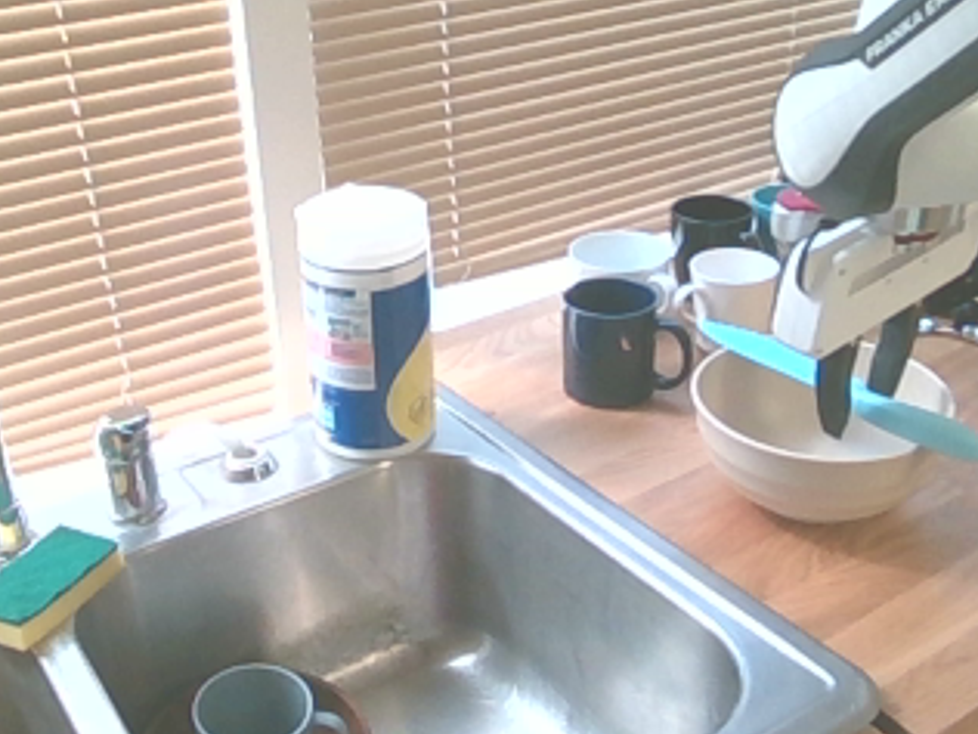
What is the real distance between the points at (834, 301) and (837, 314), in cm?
1.3
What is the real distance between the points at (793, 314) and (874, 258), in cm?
6.5
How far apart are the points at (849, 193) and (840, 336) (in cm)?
17.9
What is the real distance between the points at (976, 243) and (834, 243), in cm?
16.8
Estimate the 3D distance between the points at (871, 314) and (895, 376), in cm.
10.9
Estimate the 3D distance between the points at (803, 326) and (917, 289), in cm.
12.0
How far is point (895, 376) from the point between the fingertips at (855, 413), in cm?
4.0
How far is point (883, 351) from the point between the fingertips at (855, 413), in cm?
5.0
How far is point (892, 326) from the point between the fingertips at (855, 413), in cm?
6.9
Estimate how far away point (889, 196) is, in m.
0.665
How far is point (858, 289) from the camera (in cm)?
80.5
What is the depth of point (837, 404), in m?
0.863
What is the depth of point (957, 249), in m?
0.874
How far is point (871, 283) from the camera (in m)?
0.812
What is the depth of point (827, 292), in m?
0.780
